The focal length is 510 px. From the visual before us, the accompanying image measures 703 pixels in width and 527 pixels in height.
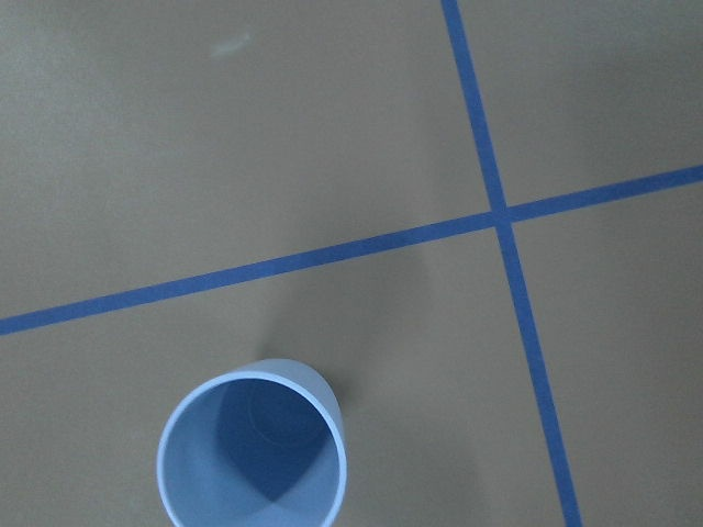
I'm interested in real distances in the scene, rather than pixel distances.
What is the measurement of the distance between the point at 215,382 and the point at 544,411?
0.671ft

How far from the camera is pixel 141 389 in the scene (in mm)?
320

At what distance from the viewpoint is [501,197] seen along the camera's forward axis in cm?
31.7

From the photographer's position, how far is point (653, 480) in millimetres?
313

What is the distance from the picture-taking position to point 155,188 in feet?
1.055

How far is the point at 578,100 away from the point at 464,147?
76 mm

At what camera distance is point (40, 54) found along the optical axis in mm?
325

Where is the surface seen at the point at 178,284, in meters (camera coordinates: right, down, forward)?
(-0.109, 0.012, 0.320)

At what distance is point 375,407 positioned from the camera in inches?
12.48

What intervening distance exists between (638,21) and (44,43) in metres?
0.375

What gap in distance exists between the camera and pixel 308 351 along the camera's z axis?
318 millimetres

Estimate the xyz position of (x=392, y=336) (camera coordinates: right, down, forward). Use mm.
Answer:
(25, 43, 317)

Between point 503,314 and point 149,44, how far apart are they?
0.280 meters

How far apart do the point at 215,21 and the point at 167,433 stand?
0.249 meters

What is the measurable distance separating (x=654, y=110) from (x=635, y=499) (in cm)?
24.0

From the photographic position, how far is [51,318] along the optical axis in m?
0.321

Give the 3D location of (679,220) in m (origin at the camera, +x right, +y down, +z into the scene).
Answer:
(0.202, -0.029, 0.314)

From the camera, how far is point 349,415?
317mm
